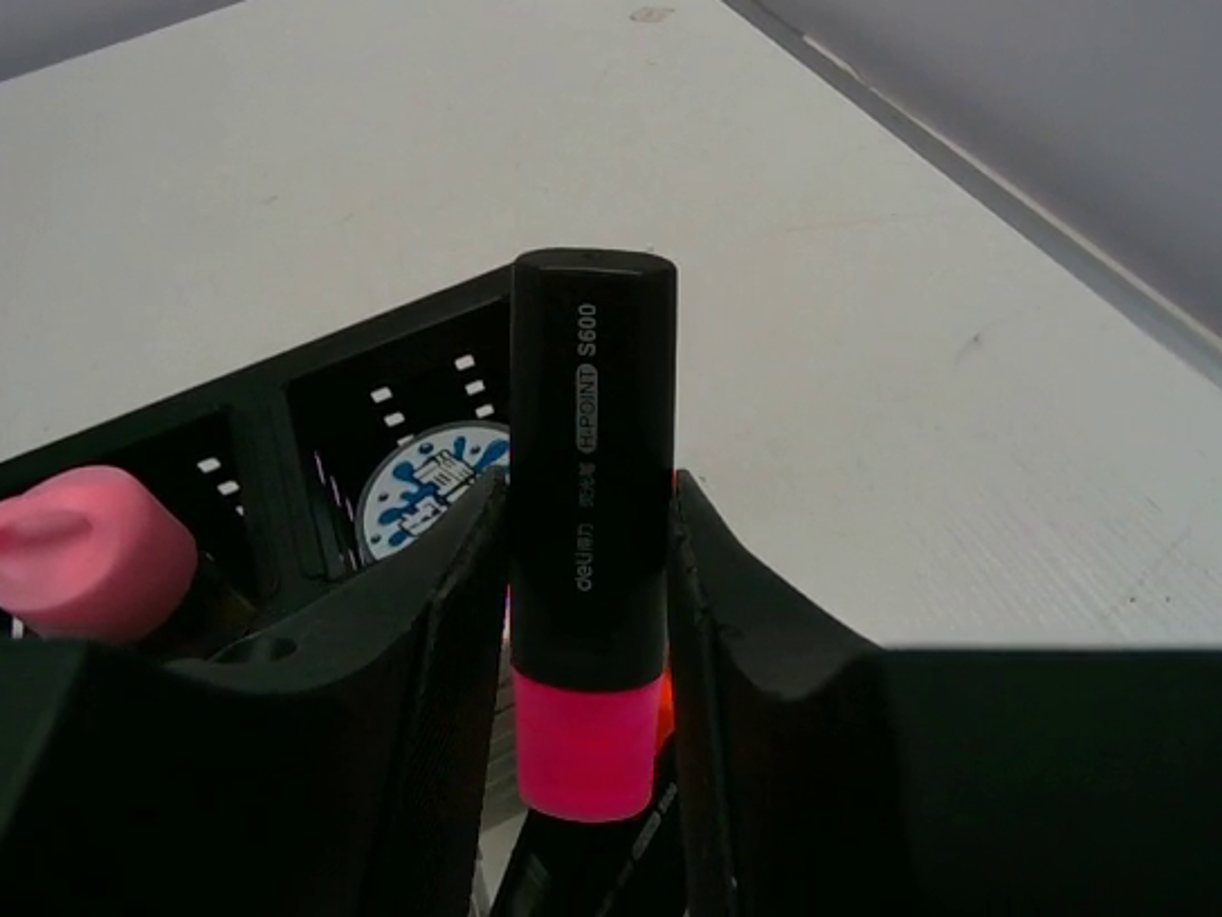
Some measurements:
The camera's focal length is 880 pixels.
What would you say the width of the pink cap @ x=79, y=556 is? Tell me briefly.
Probably around 4.6 cm.

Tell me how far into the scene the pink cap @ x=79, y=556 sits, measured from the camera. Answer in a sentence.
It's roughly 21.2 cm from the lens.

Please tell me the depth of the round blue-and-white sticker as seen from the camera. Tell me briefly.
28.1 cm, roughly.

